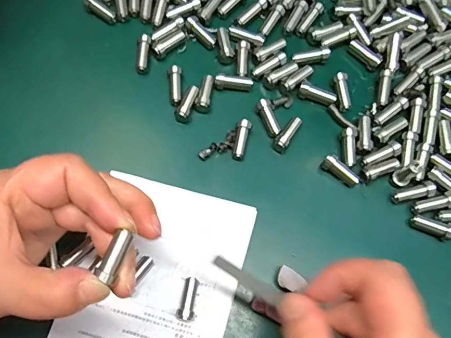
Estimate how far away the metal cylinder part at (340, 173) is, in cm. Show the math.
Opposite edges: (323, 160), (359, 183)
True span: about 2.9 cm
Apparent span = sqrt((359 - 323)^2 + (183 - 160)^2) = 43 px
Focal length: about 400 px
Depth = focal length * true span / apparent span = 400 * 2.9 / 43 = 27.0 cm
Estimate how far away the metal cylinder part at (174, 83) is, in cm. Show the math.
Opposite edges: (174, 64), (174, 106)
True span: about 3.0 cm
Apparent span = 106 - 64 = 42 px
Depth = focal length * true span / apparent span = 400 * 3.0 / 42 = 28.6 cm
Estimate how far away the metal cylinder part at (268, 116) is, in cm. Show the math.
Opposite edges: (260, 99), (275, 137)
True span: about 2.9 cm
Apparent span = sqrt((275 - 260)^2 + (137 - 99)^2) = 41 px
Depth = focal length * true span / apparent span = 400 * 2.9 / 41 = 28.3 cm
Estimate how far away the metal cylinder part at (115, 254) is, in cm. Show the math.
Opposite edges: (129, 231), (101, 281)
True span: about 2.6 cm
Apparent span = sqrt((129 - 101)^2 + (281 - 231)^2) = 57 px
Depth = focal length * true span / apparent span = 400 * 2.6 / 57 = 18.2 cm
